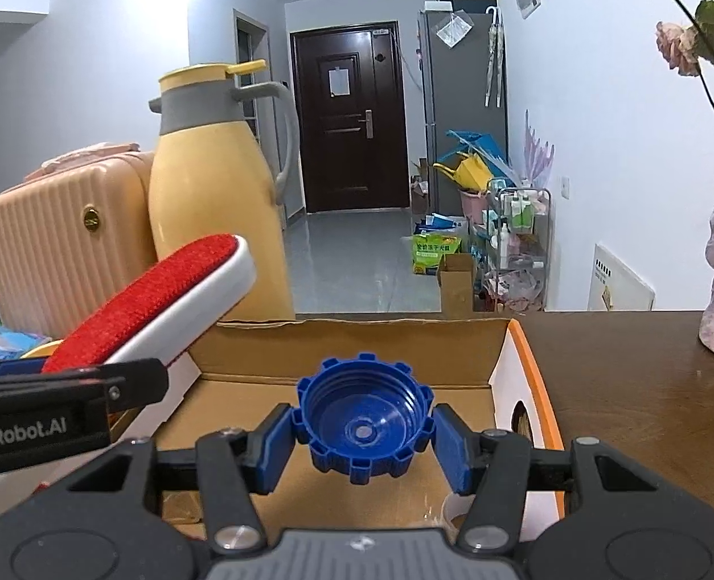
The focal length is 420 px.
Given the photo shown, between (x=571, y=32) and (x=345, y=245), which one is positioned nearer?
(x=571, y=32)

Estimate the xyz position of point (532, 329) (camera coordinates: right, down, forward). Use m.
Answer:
(0.203, 0.044, 0.461)

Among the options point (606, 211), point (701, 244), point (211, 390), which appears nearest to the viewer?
point (211, 390)

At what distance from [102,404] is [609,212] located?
55.80 inches

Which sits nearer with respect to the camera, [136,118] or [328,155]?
[136,118]

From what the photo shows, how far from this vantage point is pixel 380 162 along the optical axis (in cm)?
434.7

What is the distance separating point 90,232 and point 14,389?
37.5 centimetres

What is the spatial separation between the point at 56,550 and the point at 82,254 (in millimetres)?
450

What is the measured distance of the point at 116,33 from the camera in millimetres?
2192

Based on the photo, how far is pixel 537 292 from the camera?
1946 mm

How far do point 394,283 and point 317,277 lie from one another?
0.56 m

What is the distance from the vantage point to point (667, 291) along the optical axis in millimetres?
834

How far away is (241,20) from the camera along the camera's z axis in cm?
295.7

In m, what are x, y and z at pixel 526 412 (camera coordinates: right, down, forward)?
(0.114, 0.081, 0.259)

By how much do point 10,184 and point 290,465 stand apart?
4.02m

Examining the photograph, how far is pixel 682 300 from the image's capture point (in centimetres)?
76.3

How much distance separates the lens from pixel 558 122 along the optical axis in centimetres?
157.9

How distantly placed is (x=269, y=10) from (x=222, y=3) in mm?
1152

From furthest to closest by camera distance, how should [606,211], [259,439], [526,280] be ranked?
[526,280], [606,211], [259,439]

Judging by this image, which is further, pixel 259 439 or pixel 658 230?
pixel 658 230

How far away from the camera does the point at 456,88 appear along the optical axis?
8.427 feet

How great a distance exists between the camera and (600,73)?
108.1cm

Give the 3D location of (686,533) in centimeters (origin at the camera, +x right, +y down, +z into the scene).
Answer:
(5.2, 3.8, 4.3)
